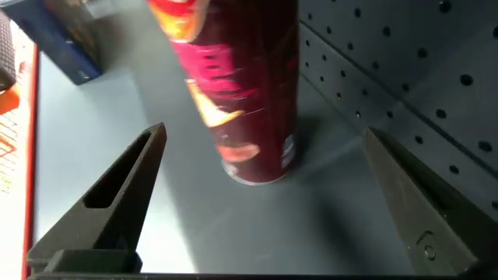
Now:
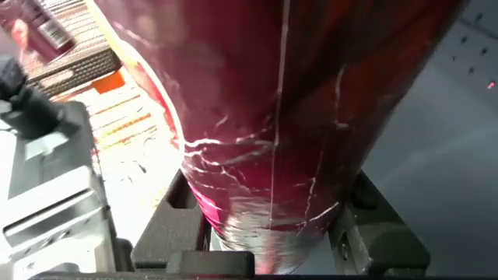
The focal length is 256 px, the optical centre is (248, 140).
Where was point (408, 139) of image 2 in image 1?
hidden
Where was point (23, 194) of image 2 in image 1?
out of view
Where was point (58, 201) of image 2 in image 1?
out of view
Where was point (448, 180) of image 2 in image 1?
[282, 222]
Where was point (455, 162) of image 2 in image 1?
[295, 196]
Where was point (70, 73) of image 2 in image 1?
out of view
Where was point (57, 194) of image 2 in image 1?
out of view
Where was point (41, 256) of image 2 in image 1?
out of view
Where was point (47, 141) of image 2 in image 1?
out of view
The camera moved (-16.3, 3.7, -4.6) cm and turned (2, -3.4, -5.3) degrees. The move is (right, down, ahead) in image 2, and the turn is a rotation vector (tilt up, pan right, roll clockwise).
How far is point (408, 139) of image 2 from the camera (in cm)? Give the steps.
Same point in image 1: hidden, so can't triangulate
Depth ≈ 28.0 cm
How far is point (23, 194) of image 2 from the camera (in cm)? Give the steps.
Same point in image 1: out of view, so can't triangulate
Depth ≈ 42.1 cm
